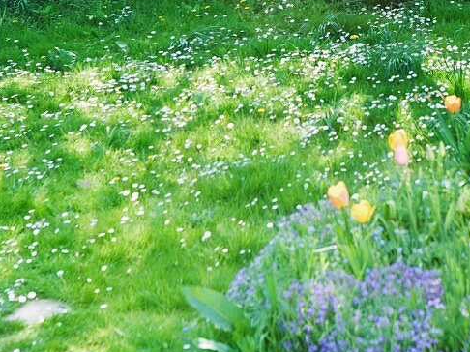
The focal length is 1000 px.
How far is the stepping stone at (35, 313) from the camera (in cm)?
394.7
